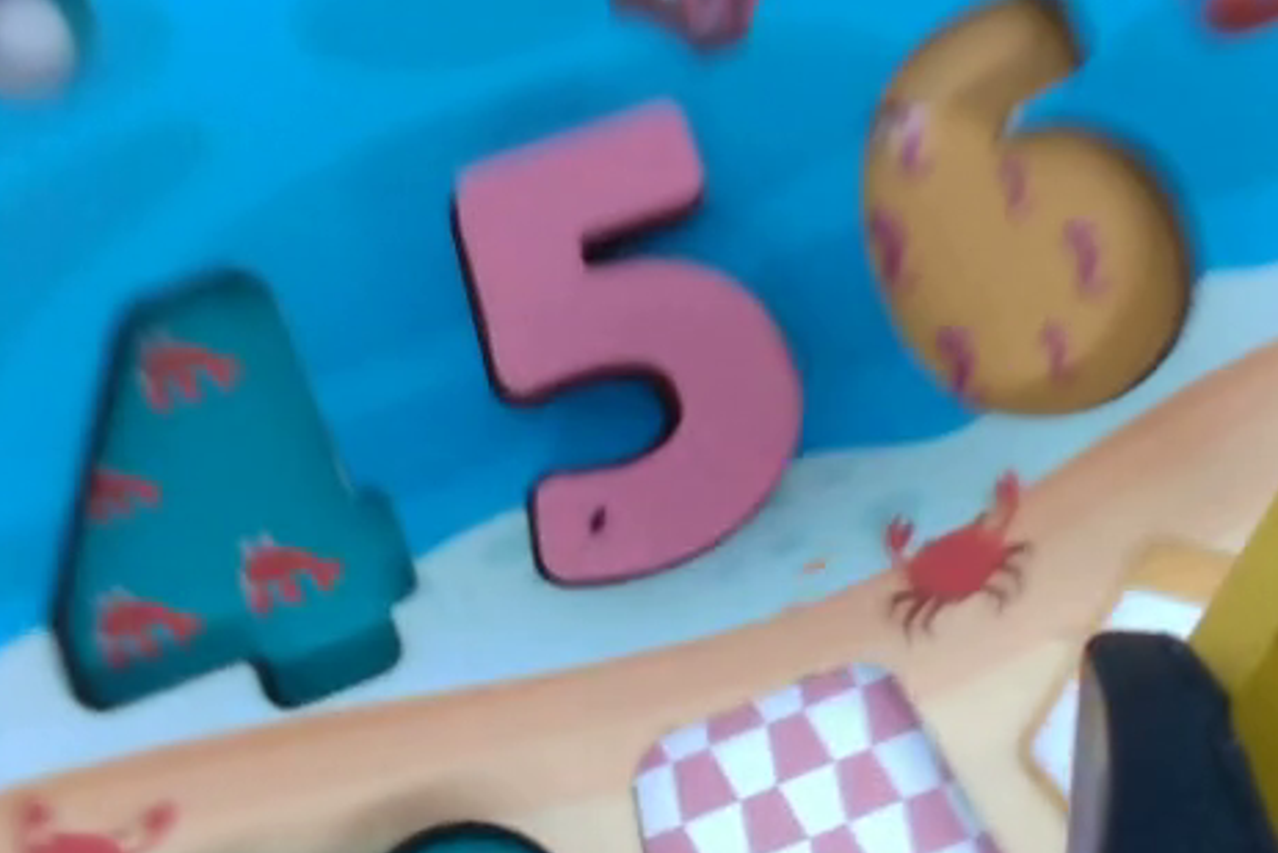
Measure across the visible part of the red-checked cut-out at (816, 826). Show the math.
Physical span ≈ 3.1 cm
Edges: (639, 826), (981, 826)
Apparent span = 981 - 639 = 342 px
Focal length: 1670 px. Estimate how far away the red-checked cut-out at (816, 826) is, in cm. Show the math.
Depth = focal length · physical span / apparent span = 1670 · 3.1 / 342 = 15.1 cm
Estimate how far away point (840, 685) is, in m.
0.15
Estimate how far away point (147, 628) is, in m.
0.15
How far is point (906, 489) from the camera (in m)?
0.15
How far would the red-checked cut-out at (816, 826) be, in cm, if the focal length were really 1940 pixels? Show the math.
Depth = focal length · physical span / apparent span = 1940 · 3.1 / 342 = 17.6 cm
